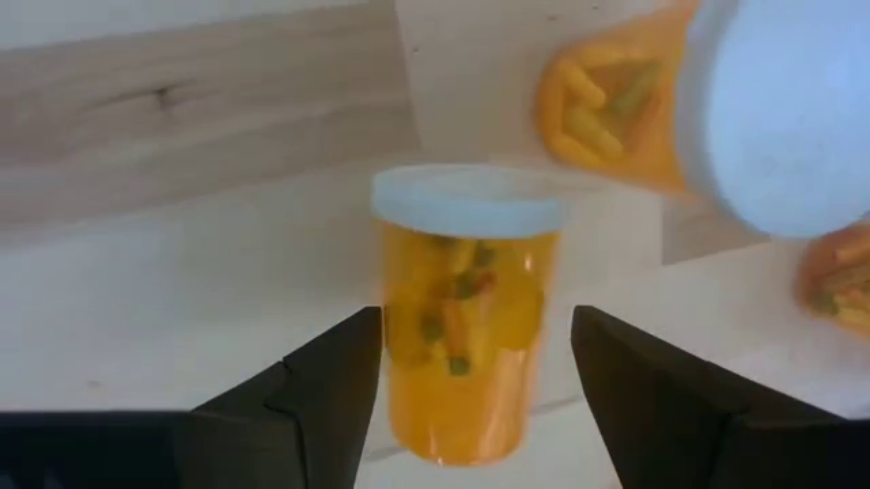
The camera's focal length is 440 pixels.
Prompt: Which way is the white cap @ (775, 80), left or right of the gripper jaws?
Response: Right

